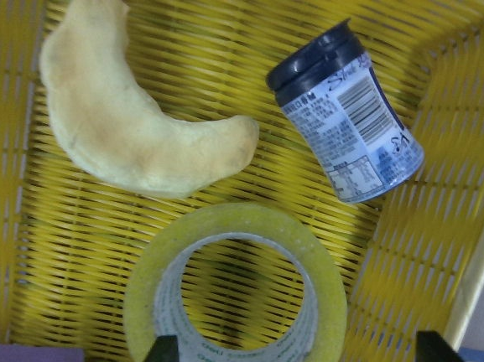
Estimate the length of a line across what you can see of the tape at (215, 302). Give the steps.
Real size ≈ 10.8 cm
Edge pixels: (125, 302), (346, 302)
Size in the image = 346 - 125 = 221 px
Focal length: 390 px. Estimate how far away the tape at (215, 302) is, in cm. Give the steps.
Depth = focal length · real size / size in the image = 390 · 10.8 / 221 = 19.1 cm
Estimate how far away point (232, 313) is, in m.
0.26
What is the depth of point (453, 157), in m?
0.20
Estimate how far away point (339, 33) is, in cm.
17.1
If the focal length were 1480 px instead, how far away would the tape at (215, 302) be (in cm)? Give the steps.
Depth = focal length · real size / size in the image = 1480 · 10.8 / 221 = 72.3 cm
